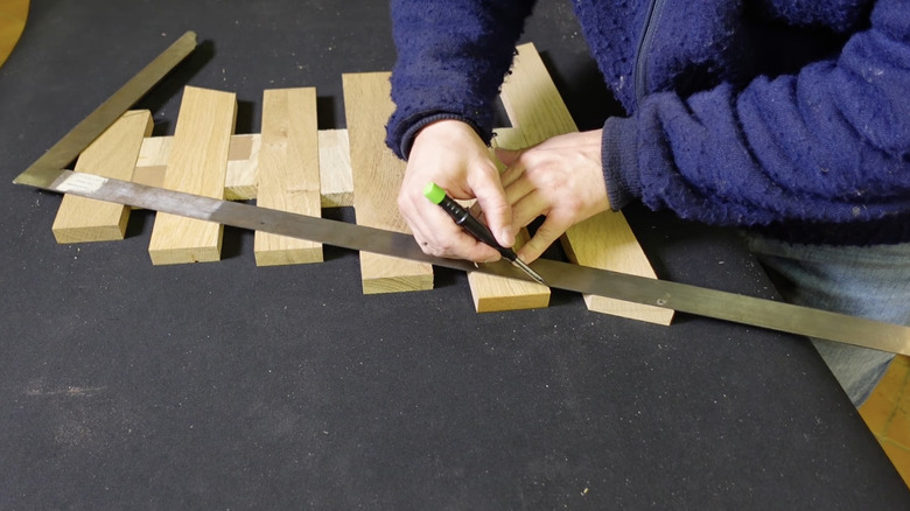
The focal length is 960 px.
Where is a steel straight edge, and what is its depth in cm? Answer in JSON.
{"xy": [546, 270], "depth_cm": 85.4}
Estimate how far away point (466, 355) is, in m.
0.798
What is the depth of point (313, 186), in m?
0.908
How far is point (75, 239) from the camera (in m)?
0.876
